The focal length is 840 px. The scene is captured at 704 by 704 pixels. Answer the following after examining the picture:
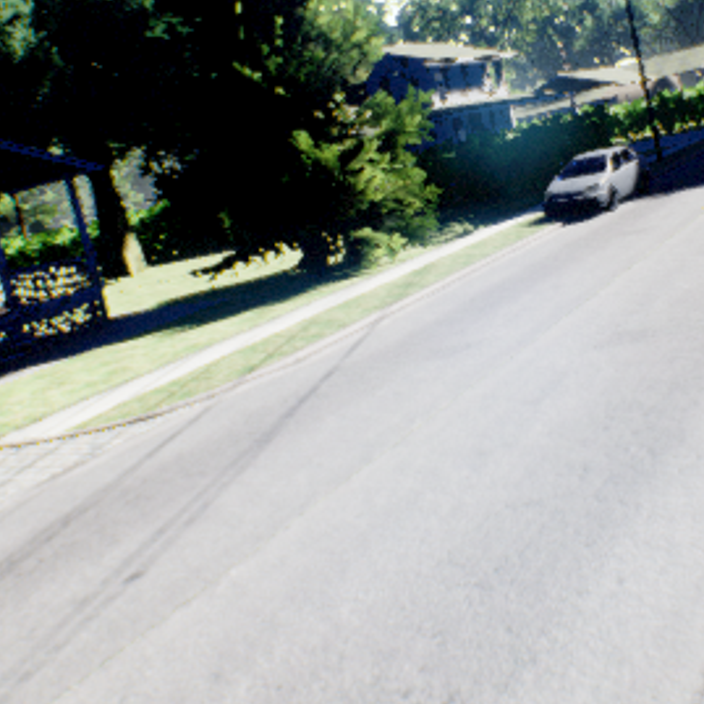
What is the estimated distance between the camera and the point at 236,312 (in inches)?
851

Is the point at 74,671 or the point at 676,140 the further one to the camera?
the point at 676,140

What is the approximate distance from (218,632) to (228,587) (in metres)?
0.62

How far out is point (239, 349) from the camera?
52.8ft

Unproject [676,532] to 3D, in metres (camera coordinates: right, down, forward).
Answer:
(2.24, 1.21, 5.69)

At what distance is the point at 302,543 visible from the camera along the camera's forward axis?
740cm

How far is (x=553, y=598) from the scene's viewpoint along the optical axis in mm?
5457

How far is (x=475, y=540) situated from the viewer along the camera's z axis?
6.49 meters

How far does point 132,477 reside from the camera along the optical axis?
1052 cm

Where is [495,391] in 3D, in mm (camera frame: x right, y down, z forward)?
(1712, 410, 9725)

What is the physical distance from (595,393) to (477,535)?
282cm

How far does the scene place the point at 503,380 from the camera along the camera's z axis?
10024 mm

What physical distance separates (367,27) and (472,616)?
1983 centimetres

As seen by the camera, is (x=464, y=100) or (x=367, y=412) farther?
(x=464, y=100)

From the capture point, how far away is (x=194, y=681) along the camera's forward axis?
593cm

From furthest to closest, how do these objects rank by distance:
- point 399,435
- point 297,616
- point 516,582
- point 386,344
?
1. point 386,344
2. point 399,435
3. point 297,616
4. point 516,582

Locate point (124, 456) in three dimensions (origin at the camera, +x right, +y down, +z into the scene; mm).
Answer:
(-2668, 1164, 11473)

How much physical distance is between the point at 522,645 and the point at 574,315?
767 centimetres

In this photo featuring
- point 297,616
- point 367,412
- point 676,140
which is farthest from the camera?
point 676,140

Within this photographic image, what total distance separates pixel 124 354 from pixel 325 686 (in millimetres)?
15192

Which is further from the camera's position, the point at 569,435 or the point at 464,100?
the point at 464,100

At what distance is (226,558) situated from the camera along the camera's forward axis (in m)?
7.57

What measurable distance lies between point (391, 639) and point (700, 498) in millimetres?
2380
